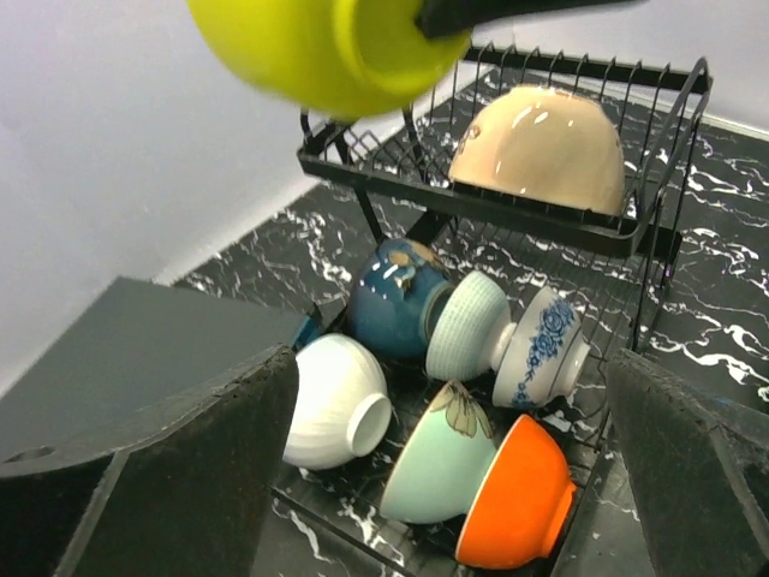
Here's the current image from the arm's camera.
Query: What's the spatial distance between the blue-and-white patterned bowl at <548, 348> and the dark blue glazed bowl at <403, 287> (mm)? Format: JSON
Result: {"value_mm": 141}
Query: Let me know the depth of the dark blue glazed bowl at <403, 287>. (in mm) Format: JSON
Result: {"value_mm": 470}
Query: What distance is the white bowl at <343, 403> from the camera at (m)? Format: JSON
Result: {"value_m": 0.420}
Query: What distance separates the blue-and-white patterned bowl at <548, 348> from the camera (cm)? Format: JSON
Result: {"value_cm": 42.0}
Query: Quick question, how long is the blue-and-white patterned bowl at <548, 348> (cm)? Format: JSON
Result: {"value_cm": 9.9}
